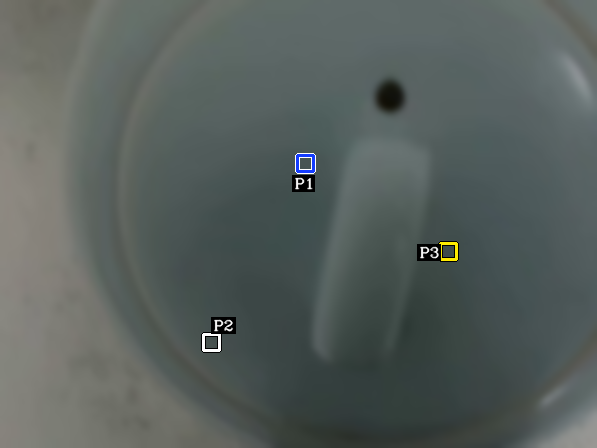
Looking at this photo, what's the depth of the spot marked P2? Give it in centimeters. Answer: 10.9cm.
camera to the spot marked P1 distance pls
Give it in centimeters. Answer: 10.2cm.
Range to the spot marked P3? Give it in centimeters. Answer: 10.1cm.
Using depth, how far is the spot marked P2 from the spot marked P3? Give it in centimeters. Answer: 3.2cm.
